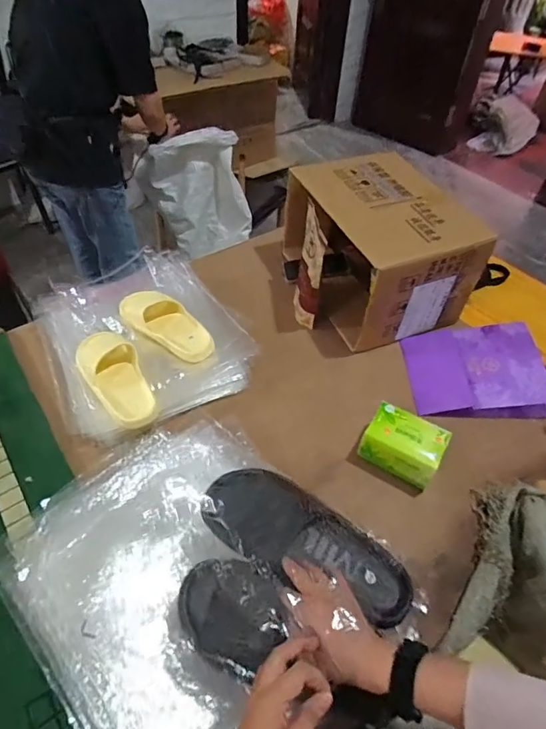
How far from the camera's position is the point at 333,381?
91.1 cm

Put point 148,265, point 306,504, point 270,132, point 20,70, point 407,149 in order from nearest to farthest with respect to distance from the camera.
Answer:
point 306,504 < point 148,265 < point 20,70 < point 270,132 < point 407,149

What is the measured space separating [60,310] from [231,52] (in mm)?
1606

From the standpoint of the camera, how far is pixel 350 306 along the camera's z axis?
3.369 ft

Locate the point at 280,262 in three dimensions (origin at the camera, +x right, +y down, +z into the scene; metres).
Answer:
(0.020, -0.262, 1.148)

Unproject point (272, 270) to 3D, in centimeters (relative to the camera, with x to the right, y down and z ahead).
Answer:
(-0.3, -23.9, 114.3)

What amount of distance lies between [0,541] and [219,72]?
188.4 cm

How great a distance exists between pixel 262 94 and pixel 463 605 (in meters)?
2.244

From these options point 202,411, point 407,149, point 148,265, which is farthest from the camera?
point 407,149

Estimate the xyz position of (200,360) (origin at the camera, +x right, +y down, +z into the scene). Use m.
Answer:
(-0.145, -0.007, 0.901)

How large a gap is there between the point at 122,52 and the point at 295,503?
1245 millimetres

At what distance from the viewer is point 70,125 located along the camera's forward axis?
4.221 ft

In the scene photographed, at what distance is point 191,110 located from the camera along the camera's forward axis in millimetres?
2266

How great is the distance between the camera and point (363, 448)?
78.6 centimetres

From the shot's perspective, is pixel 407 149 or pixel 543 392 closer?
pixel 543 392

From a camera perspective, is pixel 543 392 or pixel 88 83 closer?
pixel 543 392

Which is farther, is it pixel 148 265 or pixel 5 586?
pixel 148 265

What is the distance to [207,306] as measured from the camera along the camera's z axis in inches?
38.57

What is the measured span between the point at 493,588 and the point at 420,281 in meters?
0.532

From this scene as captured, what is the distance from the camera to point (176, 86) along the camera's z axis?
178.1 centimetres

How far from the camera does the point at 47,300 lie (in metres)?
0.917

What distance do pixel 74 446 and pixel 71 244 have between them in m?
0.988

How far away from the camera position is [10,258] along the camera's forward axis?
2094mm
